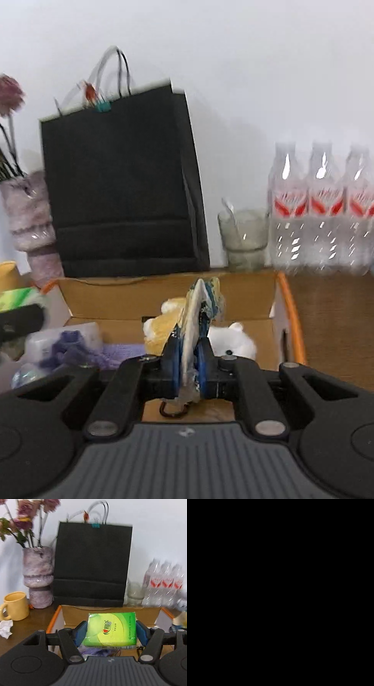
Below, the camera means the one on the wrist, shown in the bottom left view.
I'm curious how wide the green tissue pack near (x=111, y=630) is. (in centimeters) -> ~5.4 cm
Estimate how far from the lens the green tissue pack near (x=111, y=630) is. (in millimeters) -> ~128 mm
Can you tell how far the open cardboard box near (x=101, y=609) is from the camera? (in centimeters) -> ~36.2 cm
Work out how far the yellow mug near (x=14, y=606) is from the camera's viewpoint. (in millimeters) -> ~308 mm
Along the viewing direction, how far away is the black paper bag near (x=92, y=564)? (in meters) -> ~0.394 m
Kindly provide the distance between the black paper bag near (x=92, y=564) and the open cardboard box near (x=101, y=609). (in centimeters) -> ~15.3 cm
